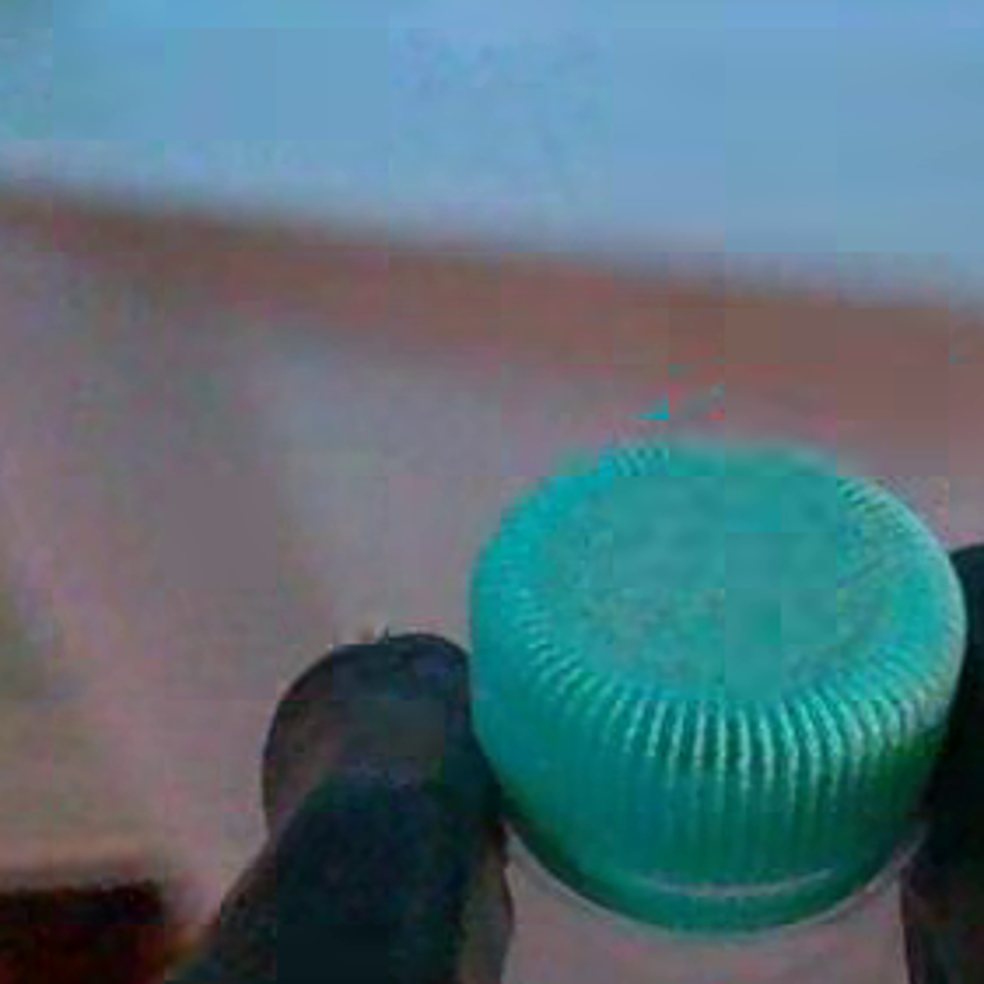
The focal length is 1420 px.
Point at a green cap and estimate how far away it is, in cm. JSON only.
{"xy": [719, 628], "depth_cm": 8.1}
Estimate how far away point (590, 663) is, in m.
0.079
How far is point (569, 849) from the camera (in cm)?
8.3
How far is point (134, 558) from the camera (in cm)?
35.8
